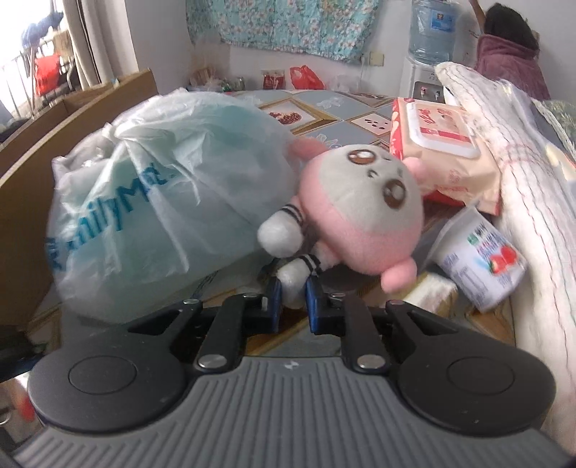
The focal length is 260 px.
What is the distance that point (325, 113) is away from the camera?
39.5cm

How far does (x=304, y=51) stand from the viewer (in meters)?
1.455

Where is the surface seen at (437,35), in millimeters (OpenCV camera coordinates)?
(753, -951, 1000)

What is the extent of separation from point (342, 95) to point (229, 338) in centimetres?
48.2

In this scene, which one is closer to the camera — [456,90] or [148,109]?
[148,109]

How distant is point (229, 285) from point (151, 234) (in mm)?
68

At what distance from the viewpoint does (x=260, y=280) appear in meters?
0.193

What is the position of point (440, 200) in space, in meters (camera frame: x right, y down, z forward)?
(0.137, -0.017, 0.220)

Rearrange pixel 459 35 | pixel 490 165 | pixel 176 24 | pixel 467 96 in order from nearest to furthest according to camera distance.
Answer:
pixel 490 165 → pixel 467 96 → pixel 459 35 → pixel 176 24

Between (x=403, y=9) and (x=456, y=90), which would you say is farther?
(x=403, y=9)

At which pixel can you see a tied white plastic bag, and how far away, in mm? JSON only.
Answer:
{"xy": [155, 201], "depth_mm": 145}

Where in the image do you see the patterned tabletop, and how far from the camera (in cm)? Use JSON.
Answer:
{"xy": [345, 130], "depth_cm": 35.3}

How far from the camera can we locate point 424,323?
7.3 centimetres

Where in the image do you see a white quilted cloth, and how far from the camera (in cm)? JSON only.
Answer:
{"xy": [521, 179], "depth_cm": 17.7}

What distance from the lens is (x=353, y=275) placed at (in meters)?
0.193

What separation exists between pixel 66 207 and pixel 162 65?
1.650 metres

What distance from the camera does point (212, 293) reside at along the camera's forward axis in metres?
0.178

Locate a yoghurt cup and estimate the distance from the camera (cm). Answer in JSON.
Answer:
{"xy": [478, 259], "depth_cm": 14.1}

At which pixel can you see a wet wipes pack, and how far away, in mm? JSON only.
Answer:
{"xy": [442, 151], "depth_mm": 219}

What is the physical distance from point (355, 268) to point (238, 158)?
101 mm

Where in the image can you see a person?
(511, 47)

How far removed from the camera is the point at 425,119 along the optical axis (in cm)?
25.9

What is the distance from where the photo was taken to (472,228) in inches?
5.82
